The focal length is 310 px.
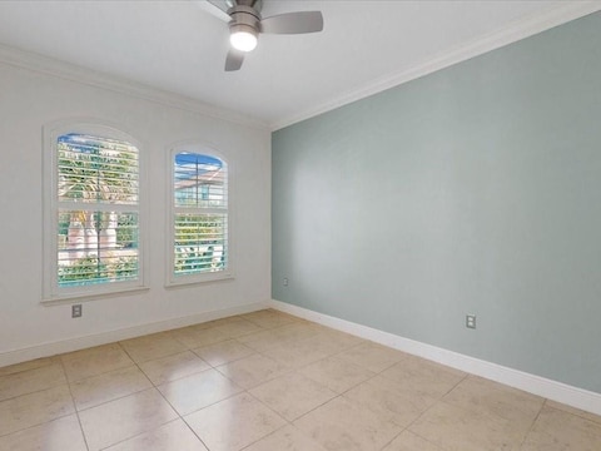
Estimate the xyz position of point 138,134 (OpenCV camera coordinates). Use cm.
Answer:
(-184, -103, 339)

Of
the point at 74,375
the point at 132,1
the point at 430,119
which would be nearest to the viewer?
the point at 132,1

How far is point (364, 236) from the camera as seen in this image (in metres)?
3.57

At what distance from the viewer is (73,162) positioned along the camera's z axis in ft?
9.78

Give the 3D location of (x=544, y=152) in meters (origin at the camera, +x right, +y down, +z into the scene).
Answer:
(1.78, -0.54, 2.42)

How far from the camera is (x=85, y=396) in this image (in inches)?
86.7

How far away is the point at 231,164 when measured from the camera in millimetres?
4270

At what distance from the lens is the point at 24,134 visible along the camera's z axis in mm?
2690

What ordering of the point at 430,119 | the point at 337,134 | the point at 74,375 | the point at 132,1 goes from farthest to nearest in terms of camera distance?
1. the point at 337,134
2. the point at 430,119
3. the point at 74,375
4. the point at 132,1

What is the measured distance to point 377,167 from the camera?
344cm

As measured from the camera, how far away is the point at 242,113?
4273 millimetres

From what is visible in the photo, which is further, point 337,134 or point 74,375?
point 337,134

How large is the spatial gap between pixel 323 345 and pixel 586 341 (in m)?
2.07

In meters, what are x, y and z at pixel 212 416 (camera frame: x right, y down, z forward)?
(-0.60, 1.28, 2.04)

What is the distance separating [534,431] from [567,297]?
3.09 feet

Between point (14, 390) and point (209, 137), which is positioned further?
point (209, 137)

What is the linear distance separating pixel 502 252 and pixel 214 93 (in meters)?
3.35

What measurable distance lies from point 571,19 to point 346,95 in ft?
6.39

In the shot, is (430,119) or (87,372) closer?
(87,372)

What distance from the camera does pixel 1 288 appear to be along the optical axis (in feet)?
8.49

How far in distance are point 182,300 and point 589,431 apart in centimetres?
371

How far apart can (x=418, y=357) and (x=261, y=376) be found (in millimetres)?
1524

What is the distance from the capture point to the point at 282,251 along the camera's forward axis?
4608 mm
